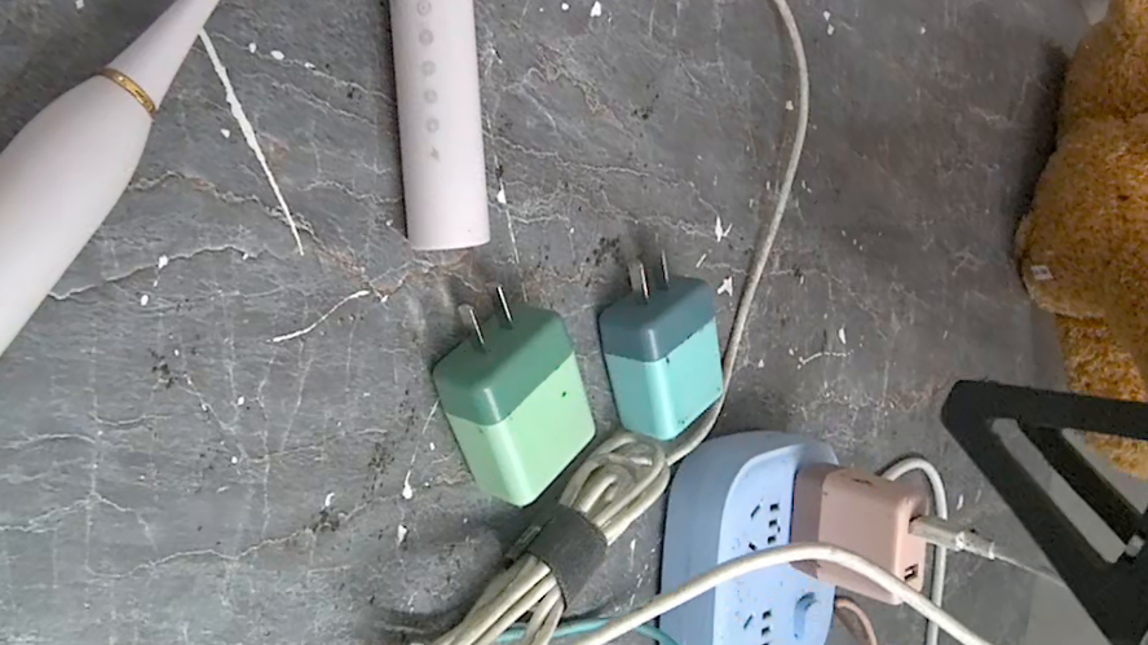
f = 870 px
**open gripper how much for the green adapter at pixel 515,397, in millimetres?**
44 mm

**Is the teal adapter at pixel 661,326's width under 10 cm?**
Yes

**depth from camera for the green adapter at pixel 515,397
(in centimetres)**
26.1 cm

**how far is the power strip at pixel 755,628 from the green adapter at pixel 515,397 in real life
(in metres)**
0.168 m

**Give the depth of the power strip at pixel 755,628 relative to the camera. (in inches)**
13.8 in

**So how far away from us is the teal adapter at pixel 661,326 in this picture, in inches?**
12.1 in

